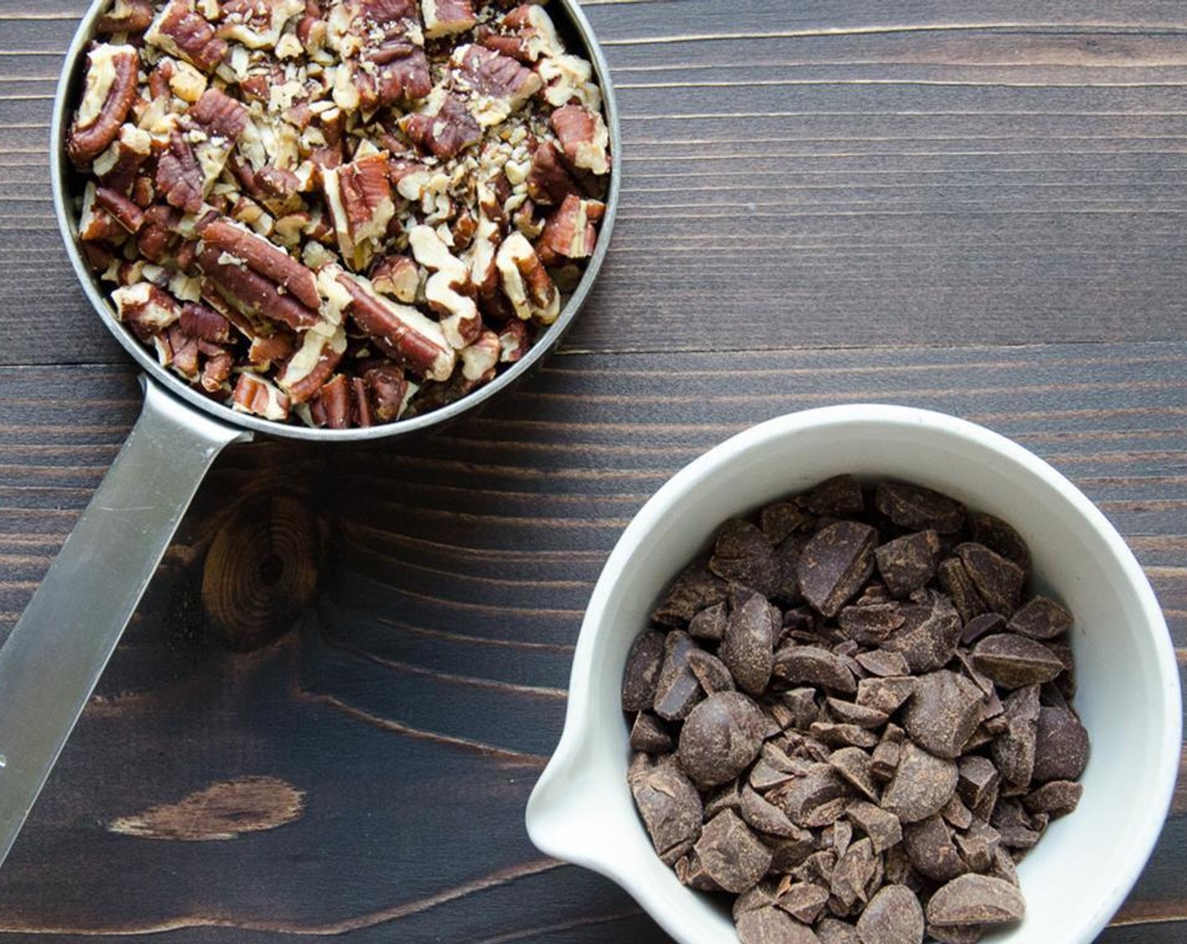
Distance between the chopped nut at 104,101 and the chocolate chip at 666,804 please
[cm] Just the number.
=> 13.0
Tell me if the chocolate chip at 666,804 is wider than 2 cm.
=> No.
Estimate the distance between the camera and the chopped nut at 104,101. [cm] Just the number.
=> 29.8
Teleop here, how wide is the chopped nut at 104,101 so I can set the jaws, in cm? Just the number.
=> 0.7
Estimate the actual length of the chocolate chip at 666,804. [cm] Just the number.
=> 1.5
